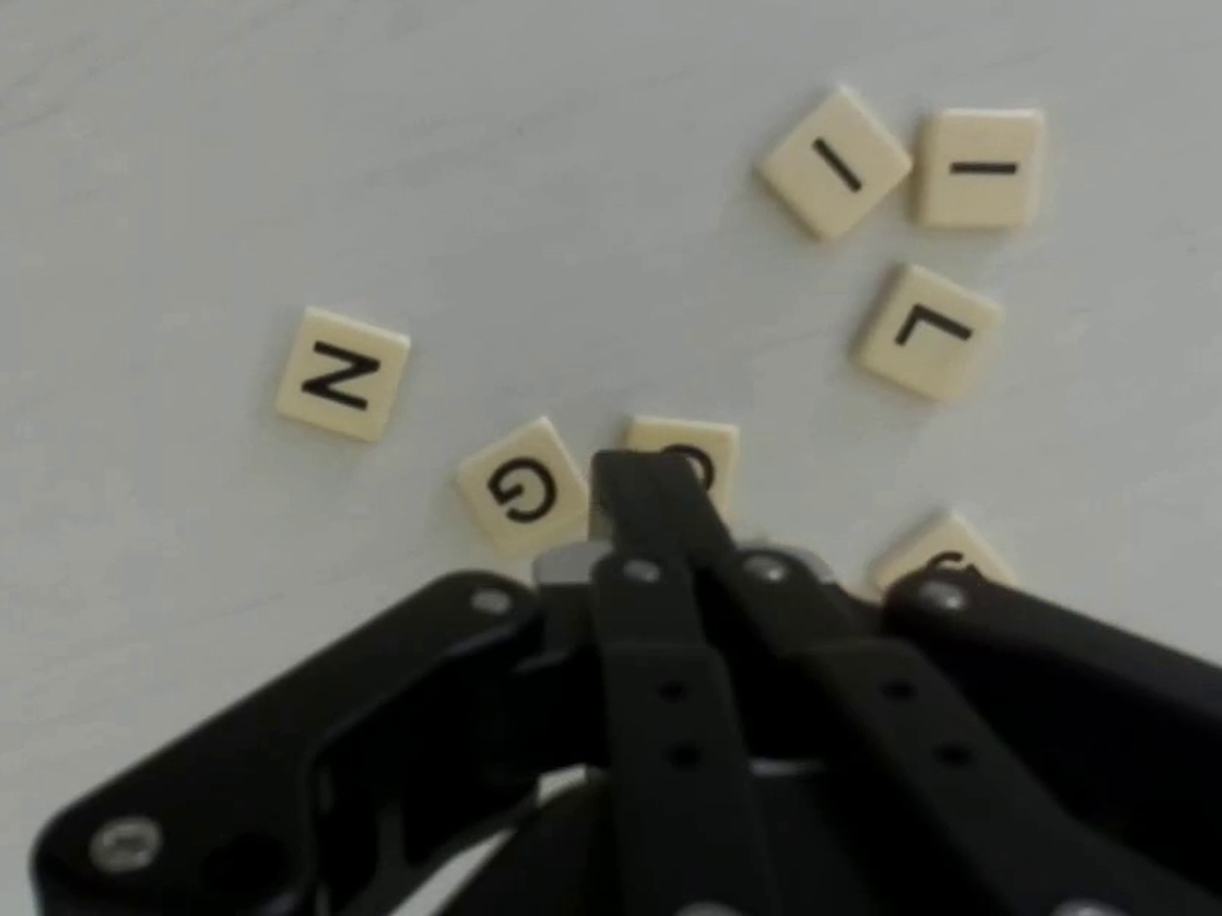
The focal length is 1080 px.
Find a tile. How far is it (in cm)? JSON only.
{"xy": [837, 164], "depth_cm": 17.4}
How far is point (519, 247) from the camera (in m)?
0.18
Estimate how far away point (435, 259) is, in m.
0.18
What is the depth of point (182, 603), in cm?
19.3
